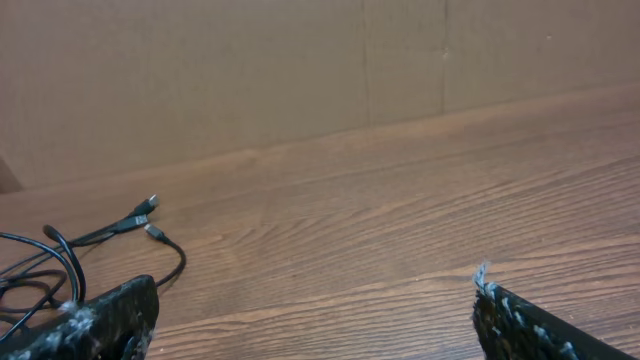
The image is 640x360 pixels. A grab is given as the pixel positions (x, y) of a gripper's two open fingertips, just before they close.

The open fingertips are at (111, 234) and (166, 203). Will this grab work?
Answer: No

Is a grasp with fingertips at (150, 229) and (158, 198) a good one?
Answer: No

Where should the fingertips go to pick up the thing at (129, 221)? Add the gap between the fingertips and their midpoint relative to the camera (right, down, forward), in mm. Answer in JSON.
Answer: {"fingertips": [[122, 213], [159, 222]], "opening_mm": 80, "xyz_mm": [-254, 52, 452]}

